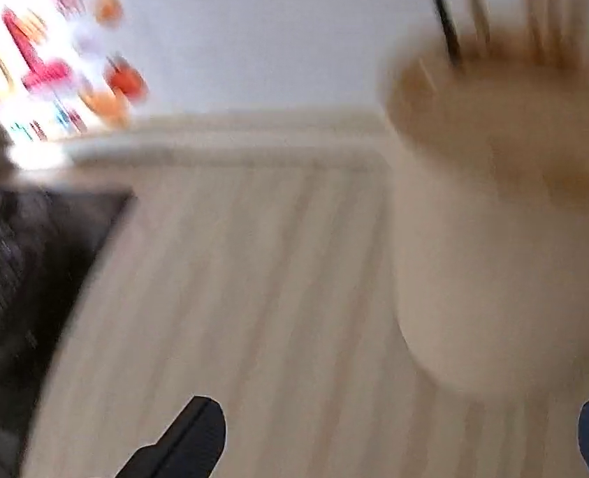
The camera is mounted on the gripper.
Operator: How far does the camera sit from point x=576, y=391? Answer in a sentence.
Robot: In this image, the depth of point x=576, y=391 is roughly 239 millimetres.
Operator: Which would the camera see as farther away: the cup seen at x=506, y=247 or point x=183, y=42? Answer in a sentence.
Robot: Of the cup seen at x=506, y=247 and point x=183, y=42, the more distant from the viewpoint is point x=183, y=42.
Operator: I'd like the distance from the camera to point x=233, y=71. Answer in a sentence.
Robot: Measured from the camera, point x=233, y=71 is 385 millimetres away.
